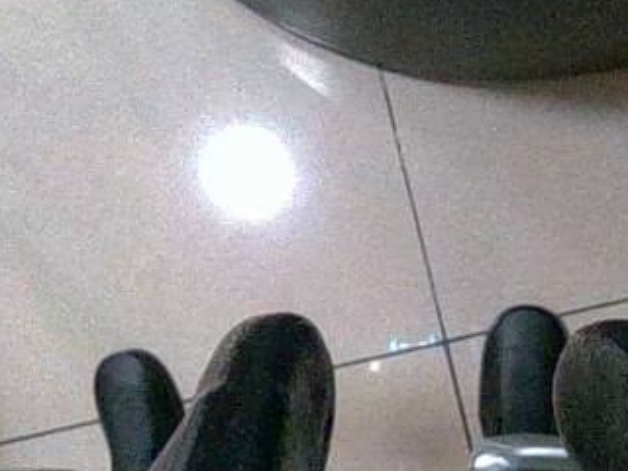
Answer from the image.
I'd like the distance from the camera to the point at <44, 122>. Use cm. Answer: 71.9 centimeters
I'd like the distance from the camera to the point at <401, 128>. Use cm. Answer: 66.5 centimeters
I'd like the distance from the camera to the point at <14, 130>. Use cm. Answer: 72.5 centimeters
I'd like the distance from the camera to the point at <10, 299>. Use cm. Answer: 71.2 centimeters
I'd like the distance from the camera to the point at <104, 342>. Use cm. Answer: 68.6 centimeters
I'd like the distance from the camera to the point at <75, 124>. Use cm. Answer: 71.3 centimeters
